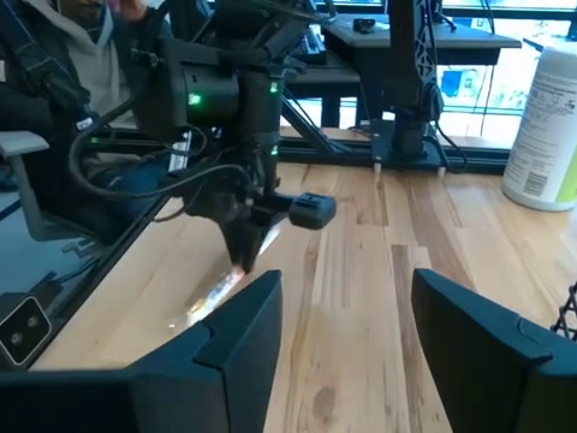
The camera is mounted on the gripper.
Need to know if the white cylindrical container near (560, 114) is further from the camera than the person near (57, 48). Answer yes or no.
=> No.
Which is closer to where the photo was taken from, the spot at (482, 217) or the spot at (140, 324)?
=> The spot at (140, 324).
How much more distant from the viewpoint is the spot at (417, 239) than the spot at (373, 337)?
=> 12.6 centimeters.
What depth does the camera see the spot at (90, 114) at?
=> 74.0 centimeters.
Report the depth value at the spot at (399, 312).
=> 37.8 centimeters.
